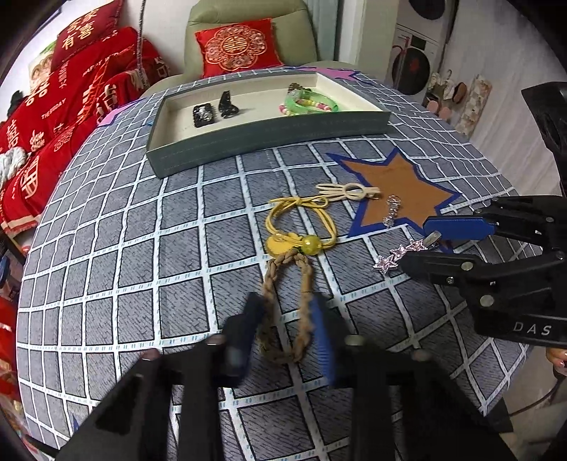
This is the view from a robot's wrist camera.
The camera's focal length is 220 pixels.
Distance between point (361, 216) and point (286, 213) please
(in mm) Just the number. 60
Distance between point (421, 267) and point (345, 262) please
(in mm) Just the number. 51
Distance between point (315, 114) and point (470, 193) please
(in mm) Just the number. 208
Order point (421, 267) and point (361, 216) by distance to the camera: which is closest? point (421, 267)
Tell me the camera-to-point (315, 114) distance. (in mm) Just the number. 194
